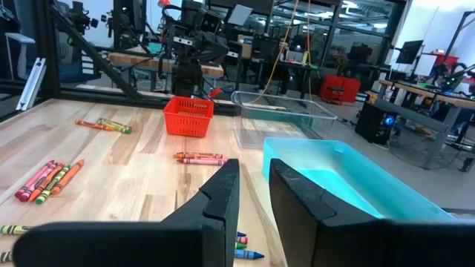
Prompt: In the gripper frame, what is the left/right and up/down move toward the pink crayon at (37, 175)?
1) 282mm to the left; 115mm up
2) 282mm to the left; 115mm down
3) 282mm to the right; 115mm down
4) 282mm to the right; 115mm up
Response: 2)

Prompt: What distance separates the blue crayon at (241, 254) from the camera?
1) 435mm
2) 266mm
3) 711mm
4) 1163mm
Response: 2)

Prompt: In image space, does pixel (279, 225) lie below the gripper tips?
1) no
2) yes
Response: 2)

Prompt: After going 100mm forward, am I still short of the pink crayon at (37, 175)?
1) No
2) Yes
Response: 2)

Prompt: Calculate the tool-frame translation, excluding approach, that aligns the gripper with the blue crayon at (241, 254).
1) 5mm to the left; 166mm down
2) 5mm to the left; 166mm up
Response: 1)

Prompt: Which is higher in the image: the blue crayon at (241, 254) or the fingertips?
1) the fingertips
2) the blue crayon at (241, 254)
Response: 1)

